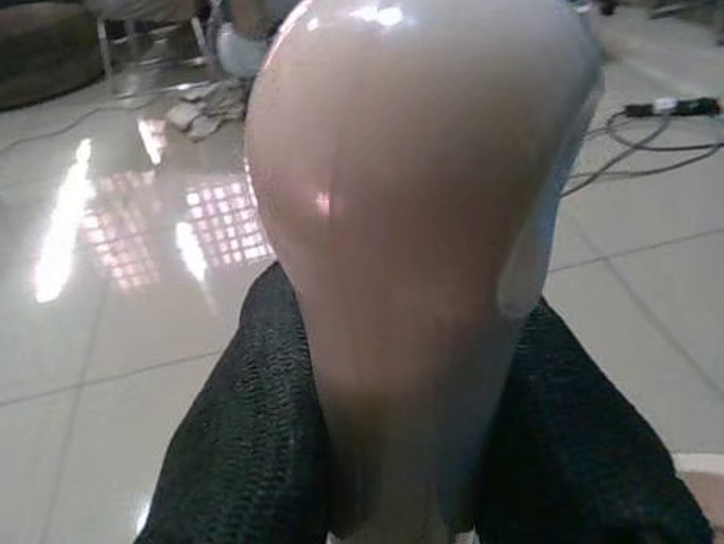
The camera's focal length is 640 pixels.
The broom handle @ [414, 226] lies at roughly 7 cm from the camera.
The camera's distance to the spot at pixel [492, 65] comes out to 7 cm.
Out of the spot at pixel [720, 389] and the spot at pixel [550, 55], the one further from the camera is the spot at pixel [720, 389].
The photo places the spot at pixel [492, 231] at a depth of 7 cm.
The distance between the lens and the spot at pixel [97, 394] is 112 cm.
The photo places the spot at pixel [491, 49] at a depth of 7 cm.
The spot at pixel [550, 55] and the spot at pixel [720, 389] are 102 cm apart.
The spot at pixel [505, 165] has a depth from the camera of 7 cm.
